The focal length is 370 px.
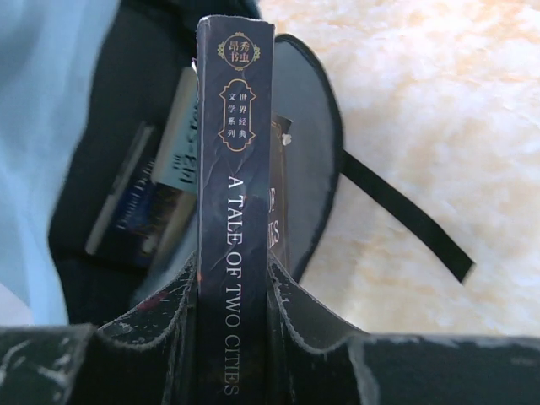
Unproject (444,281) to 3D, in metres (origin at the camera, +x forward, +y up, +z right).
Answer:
(0.392, -0.083, 0.181)

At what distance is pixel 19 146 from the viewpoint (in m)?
0.206

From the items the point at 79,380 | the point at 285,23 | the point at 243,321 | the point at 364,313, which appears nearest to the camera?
the point at 79,380

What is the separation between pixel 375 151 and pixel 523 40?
0.202 m

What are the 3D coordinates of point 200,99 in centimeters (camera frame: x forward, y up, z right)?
(9.4, 2.7, -1.8)

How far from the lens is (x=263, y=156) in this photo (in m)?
0.096

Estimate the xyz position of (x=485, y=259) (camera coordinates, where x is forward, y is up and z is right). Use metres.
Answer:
(0.381, -0.058, 0.217)

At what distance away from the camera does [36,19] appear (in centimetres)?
21.4

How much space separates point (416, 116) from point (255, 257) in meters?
0.436

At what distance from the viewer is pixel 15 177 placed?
0.206 metres

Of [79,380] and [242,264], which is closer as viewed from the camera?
[79,380]

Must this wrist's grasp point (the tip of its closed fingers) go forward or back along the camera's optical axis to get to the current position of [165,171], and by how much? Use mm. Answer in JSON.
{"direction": "forward", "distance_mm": 234}

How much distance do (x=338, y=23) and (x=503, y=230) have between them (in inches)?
15.72

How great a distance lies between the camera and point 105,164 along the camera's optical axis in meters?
0.360

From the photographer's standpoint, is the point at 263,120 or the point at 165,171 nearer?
the point at 263,120

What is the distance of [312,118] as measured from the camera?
1.135 ft

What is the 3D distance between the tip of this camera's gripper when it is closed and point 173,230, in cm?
28.3

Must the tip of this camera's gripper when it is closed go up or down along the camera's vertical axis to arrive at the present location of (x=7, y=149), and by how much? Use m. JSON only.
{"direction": "up", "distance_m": 0.053}

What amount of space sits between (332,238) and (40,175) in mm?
348

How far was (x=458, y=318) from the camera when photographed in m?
0.374

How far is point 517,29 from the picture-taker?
44.5 cm

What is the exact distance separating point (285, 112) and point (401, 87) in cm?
24.1

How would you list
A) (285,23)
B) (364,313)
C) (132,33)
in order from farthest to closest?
(285,23)
(364,313)
(132,33)

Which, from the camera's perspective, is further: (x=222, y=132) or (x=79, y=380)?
(x=222, y=132)

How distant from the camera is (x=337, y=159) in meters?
0.378

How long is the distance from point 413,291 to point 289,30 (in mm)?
481

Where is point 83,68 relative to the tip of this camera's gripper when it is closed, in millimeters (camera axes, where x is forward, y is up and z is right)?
(55, 99, -94)
